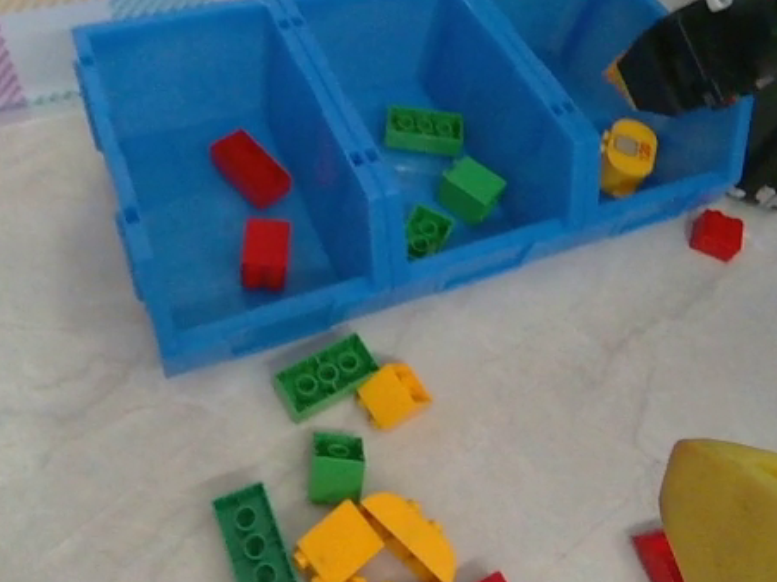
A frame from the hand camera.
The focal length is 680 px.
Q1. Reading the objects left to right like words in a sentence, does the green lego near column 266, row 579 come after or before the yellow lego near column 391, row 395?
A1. before

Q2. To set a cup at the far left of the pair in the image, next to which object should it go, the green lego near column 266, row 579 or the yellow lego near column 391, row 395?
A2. the green lego

